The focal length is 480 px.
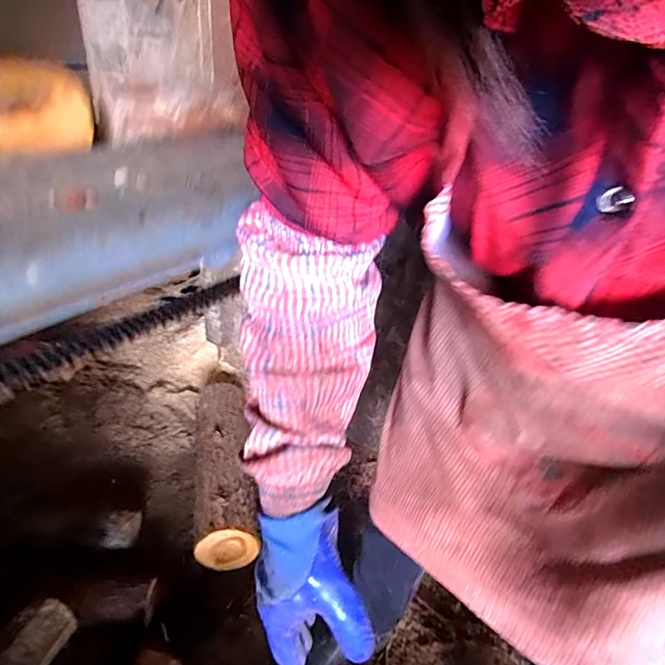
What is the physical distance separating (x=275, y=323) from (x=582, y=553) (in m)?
0.400

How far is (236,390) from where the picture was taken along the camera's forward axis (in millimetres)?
1433

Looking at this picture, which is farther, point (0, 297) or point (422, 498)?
point (422, 498)

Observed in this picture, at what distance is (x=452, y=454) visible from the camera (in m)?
0.570

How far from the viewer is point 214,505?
105.7cm

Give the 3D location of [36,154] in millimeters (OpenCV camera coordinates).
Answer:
(-249, -149, 402)

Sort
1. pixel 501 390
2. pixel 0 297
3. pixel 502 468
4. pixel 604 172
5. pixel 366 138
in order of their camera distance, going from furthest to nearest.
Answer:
pixel 502 468 > pixel 501 390 > pixel 0 297 > pixel 366 138 > pixel 604 172

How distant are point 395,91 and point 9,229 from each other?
0.287m

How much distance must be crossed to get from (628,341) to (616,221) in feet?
0.184

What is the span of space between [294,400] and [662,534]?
36.5 cm

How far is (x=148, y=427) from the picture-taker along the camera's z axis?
1.461 m

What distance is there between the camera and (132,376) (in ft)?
5.308

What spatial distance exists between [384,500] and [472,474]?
15.5cm

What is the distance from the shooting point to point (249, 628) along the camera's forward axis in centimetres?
97.6

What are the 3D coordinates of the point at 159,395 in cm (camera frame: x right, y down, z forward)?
(-56.7, 20.8, 156.8)

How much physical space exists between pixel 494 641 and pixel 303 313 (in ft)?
3.123

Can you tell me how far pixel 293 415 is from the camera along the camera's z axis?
1.249ft

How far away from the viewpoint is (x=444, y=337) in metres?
0.563

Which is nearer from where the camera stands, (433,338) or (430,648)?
(433,338)

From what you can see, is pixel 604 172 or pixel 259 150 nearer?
pixel 604 172

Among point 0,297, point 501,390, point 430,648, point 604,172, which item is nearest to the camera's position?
point 604,172

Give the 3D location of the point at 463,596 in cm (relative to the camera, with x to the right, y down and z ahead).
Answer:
(17.0, 34.4, 62.3)

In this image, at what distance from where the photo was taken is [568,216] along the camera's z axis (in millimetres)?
205
